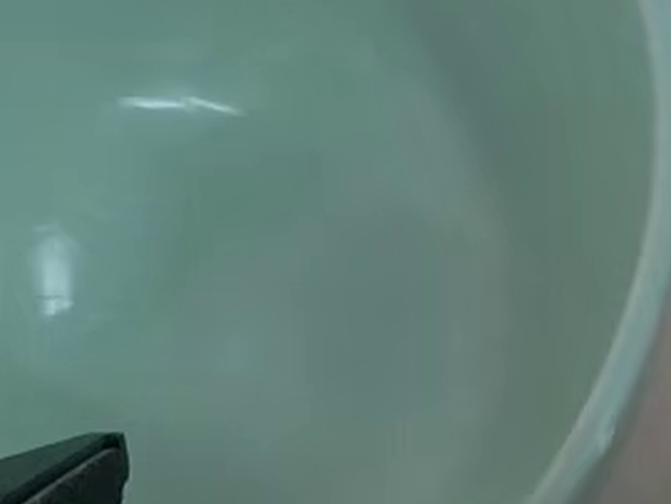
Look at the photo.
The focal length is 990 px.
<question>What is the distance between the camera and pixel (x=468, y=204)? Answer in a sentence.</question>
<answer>Seen from the camera, pixel (x=468, y=204) lies at a depth of 15.3cm.</answer>
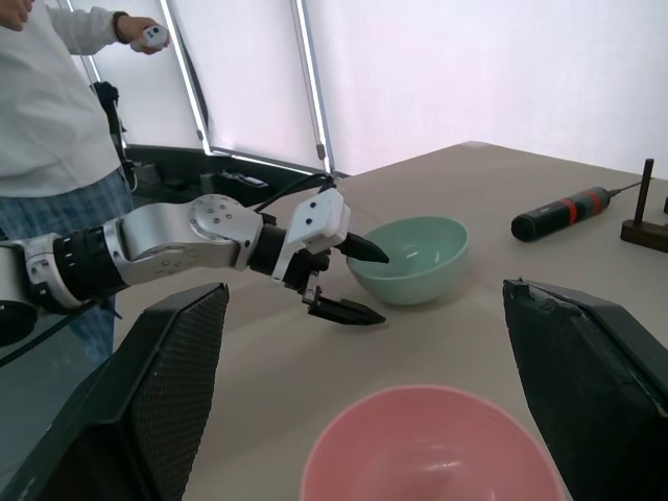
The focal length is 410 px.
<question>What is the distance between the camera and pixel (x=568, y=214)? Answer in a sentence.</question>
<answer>Seen from the camera, pixel (x=568, y=214) lies at a depth of 50.7cm.</answer>
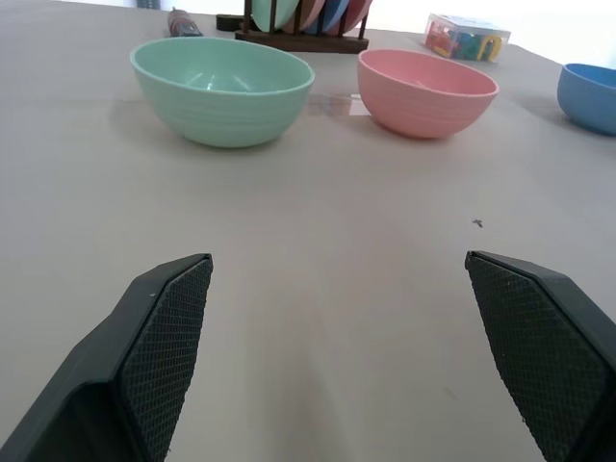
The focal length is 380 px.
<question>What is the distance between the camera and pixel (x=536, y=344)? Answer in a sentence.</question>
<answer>Seen from the camera, pixel (x=536, y=344) lies at a depth of 7.3cm.</answer>
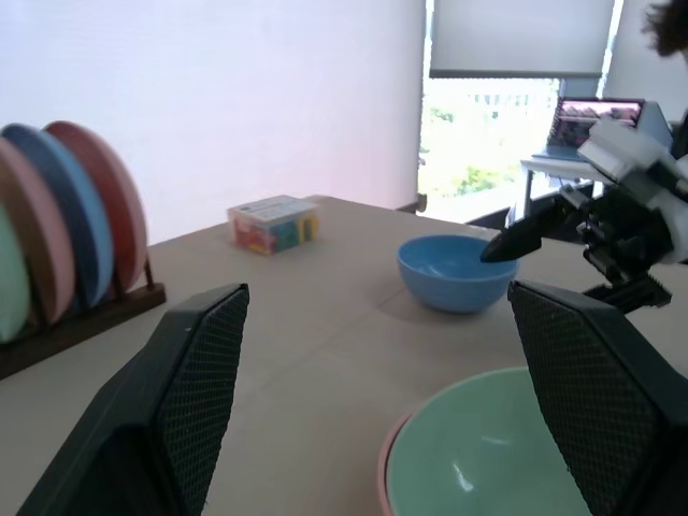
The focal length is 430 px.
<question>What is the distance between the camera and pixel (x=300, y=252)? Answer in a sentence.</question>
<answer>Seen from the camera, pixel (x=300, y=252) lies at a depth of 63.1cm.</answer>
